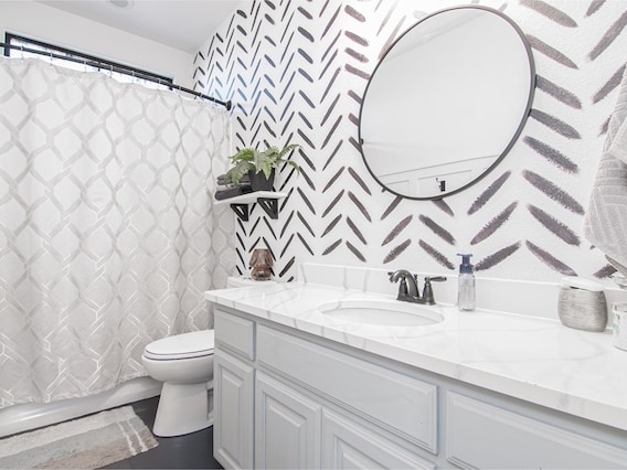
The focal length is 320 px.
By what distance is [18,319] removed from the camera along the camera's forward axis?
1683 mm

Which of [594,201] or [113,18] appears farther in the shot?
[113,18]

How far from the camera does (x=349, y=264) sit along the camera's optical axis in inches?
60.8

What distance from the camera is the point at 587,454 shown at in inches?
19.6

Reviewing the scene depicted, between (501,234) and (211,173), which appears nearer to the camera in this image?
(501,234)

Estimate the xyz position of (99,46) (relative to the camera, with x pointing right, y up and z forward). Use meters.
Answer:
(-1.66, 1.46, 2.46)

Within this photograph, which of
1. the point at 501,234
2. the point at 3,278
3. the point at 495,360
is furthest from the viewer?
the point at 3,278

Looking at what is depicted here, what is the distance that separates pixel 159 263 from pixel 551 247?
2051 mm

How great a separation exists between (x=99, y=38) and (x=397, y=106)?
98.5 inches

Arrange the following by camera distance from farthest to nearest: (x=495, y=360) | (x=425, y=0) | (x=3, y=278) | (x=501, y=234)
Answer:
(x=3, y=278), (x=425, y=0), (x=501, y=234), (x=495, y=360)

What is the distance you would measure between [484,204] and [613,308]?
460 millimetres

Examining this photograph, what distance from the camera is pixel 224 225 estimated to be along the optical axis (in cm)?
238

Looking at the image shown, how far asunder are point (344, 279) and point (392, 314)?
0.36 m

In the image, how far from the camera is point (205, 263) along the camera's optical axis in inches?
89.4

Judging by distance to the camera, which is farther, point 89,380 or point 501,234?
point 89,380

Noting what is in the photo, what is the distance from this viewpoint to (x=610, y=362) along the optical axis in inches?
24.8

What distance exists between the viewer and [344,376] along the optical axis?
86 cm

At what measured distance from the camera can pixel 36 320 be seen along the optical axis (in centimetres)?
172

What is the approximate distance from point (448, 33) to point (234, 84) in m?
1.67

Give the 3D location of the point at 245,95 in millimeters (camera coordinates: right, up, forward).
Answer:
(-487, 1001, 2287)

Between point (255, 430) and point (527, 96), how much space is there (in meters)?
1.47

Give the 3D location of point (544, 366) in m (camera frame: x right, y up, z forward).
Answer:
(0.44, -0.25, 0.61)

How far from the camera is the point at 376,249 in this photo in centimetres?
142
